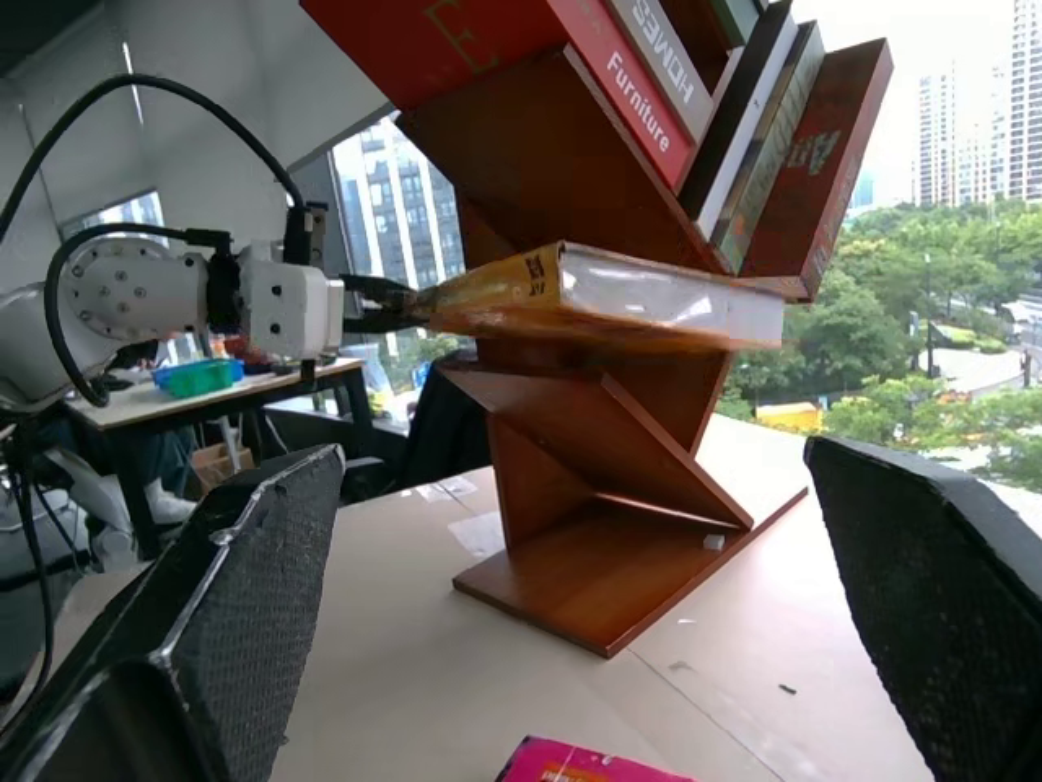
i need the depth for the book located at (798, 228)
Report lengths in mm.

391 mm

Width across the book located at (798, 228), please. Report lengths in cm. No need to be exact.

5 cm

